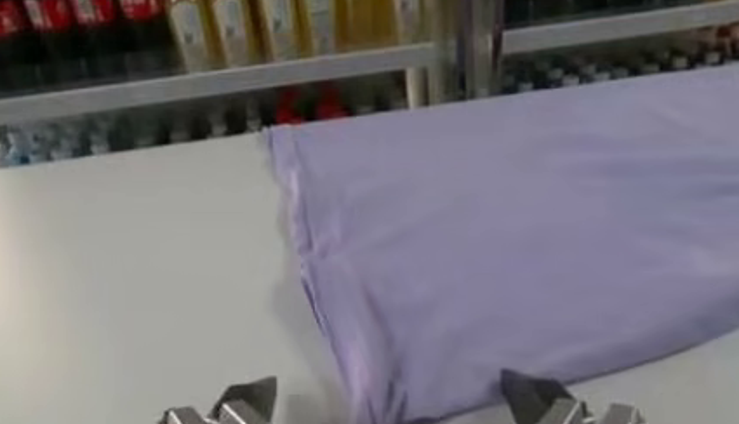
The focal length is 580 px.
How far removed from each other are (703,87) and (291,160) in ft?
1.18

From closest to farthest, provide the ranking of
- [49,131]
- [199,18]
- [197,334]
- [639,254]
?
[197,334] < [639,254] < [199,18] < [49,131]

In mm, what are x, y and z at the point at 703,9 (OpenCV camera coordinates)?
(605, -365, 1073)

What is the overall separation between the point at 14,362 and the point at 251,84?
0.77m

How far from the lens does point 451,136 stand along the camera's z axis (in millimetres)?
456

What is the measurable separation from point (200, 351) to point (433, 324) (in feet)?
0.37

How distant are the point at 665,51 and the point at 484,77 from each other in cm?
64.0

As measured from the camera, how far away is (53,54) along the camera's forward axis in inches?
36.49

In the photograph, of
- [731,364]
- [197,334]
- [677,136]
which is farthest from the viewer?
[677,136]

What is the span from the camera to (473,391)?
23.6cm

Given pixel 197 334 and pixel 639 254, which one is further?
pixel 639 254

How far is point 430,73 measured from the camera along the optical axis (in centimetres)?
110.1

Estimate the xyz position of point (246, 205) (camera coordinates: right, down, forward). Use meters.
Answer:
(-0.084, -0.004, 0.388)

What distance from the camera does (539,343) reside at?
10.15 inches

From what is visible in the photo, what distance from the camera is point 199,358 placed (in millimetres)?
263

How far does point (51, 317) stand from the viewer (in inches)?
11.74

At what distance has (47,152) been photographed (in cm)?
111.5

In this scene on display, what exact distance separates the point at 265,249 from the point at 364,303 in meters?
0.08

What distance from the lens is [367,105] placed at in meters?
1.22

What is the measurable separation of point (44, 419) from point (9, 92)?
87.5 cm

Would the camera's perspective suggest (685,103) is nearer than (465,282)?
No

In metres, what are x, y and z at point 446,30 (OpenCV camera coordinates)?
(0.125, -0.297, 0.969)

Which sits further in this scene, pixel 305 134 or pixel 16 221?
pixel 305 134
